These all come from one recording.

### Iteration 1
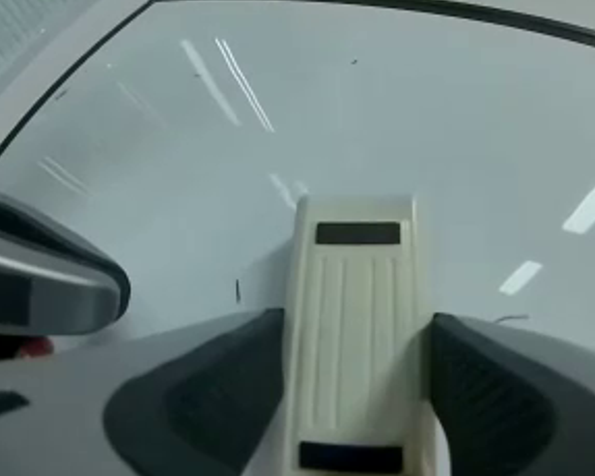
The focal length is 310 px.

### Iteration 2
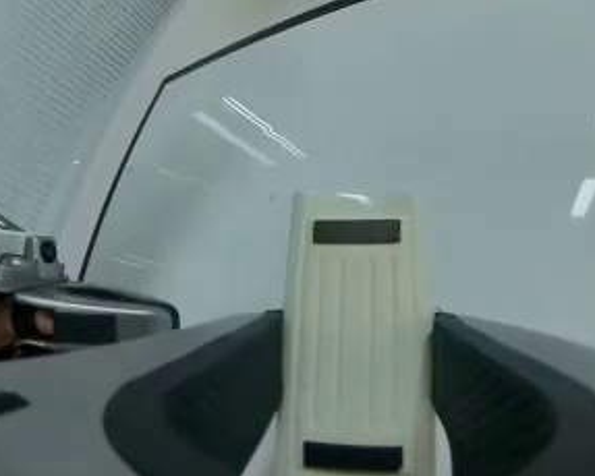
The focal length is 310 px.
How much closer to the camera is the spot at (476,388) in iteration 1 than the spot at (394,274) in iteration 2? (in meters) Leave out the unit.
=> 0.033
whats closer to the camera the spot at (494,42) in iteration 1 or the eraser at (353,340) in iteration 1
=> eraser at (353,340) in iteration 1
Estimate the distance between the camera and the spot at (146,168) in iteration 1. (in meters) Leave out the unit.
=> 0.222
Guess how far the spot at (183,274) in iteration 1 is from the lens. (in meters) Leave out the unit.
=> 0.174
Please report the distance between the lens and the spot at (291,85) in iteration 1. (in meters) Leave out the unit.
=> 0.212
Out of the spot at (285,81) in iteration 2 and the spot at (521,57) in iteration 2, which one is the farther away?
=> spot at (285,81) in iteration 2
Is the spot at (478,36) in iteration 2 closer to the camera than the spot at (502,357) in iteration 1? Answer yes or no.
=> no
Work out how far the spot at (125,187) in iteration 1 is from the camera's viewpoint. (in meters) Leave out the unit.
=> 0.220
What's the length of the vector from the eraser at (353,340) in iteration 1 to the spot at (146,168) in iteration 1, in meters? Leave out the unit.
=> 0.193
